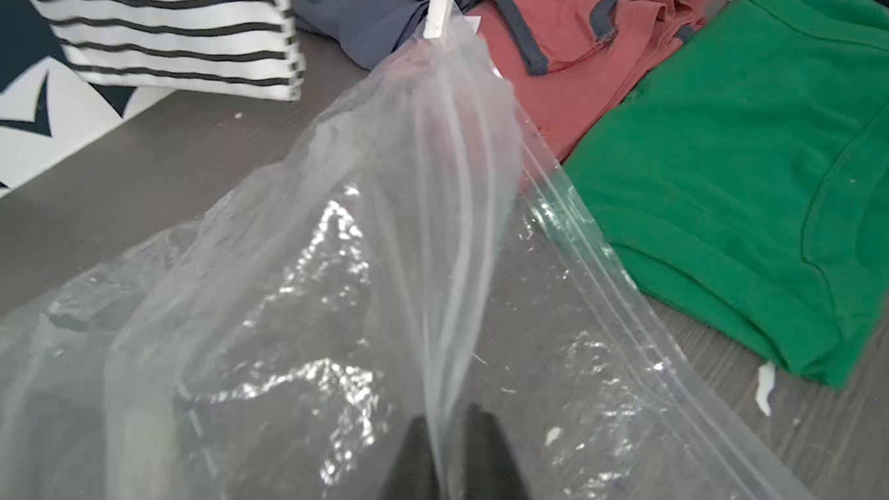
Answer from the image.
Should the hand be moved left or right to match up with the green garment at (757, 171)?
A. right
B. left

A. right

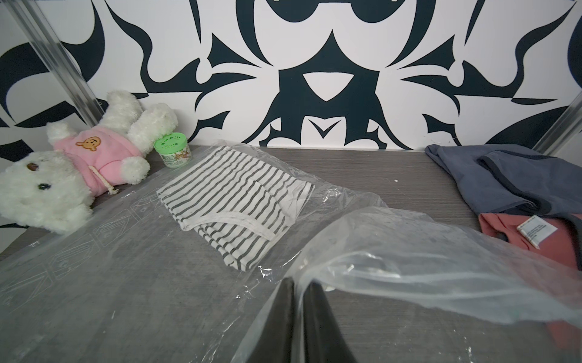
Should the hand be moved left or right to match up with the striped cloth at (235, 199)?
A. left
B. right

A. left

